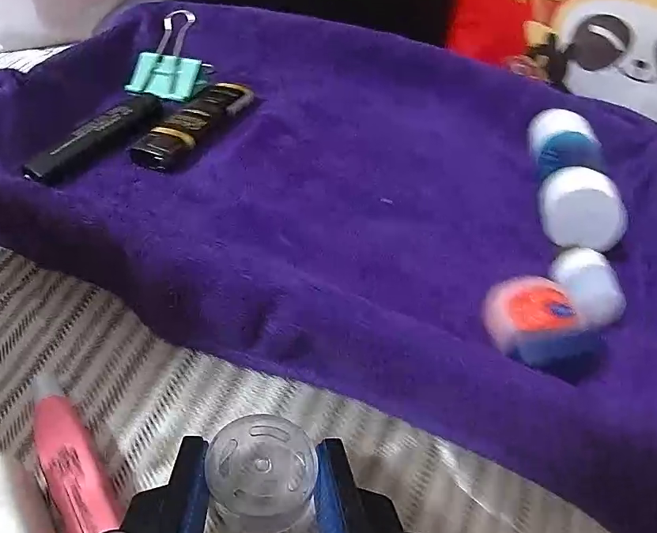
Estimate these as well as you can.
I want to know how far the spot at pixel (348, 315) is from the pink highlighter at pixel (71, 464). (Unit: centimeters)
=> That's roughly 8.3 cm.
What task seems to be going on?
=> The gripper seems to be sorting small items into groups on a purple cloth.
Out of the spot at pixel (529, 504) and the spot at pixel (352, 125), which is closer in?
=> Should be the spot at pixel (529, 504).
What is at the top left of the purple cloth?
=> A mint green binder clip
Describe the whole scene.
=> A purple cloth lies on a striped, light-coloured surface, with a binder clip and two dark stick-shaped items on its left and several small round-topped containers on its right. A gripper at the bottom holds a clear, round-ended object, with a pink pen-like item to its left. Part of a cartoon animal face on a red background shows at the top right.
